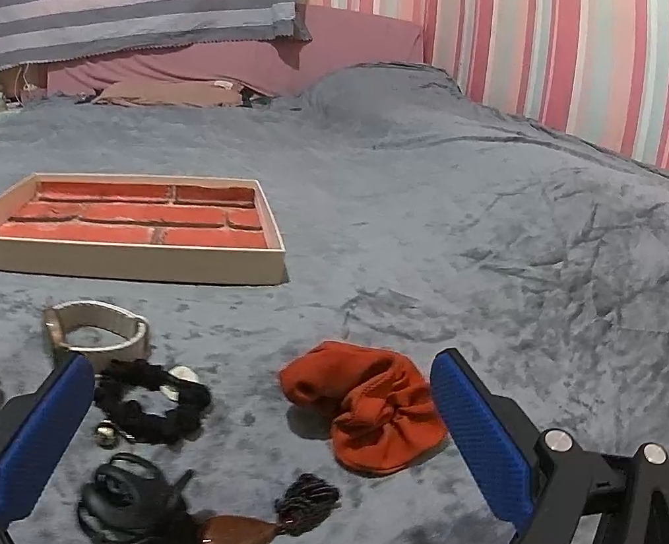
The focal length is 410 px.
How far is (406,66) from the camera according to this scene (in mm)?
1773

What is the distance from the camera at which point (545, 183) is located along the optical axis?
1.690 ft

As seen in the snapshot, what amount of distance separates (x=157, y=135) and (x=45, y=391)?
0.993 m

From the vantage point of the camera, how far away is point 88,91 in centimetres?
161.3

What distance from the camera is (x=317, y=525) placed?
0.174 metres

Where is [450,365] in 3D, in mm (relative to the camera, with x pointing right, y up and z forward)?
(33, -26, 110)

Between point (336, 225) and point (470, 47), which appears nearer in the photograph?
point (336, 225)

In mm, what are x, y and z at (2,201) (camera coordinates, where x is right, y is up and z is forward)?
(-391, 79, 362)

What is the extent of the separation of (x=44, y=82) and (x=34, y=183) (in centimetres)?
175.6

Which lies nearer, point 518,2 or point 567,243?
point 567,243

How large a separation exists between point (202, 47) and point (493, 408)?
207.2 centimetres

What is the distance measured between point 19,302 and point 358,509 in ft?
0.951

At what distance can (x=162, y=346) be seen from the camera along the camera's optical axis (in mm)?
265

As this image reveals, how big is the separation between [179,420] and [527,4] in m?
1.670

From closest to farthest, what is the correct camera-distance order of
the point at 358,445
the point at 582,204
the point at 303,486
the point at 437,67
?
the point at 303,486
the point at 358,445
the point at 582,204
the point at 437,67

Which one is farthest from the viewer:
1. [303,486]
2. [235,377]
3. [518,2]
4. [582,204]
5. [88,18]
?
[88,18]

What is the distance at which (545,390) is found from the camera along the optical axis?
0.931 ft

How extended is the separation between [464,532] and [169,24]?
2.111 m

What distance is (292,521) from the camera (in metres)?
0.170

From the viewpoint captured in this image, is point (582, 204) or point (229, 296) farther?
point (582, 204)

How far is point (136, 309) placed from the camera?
29.5cm

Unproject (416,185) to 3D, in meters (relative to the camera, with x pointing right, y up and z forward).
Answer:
(0.136, 0.137, 0.643)

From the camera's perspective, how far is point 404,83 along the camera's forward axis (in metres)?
1.630
